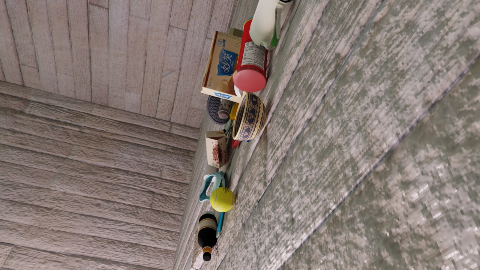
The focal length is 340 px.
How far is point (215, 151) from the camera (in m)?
1.188
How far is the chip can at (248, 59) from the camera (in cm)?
93.3
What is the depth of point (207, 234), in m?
1.011
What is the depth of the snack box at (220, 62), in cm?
112.5
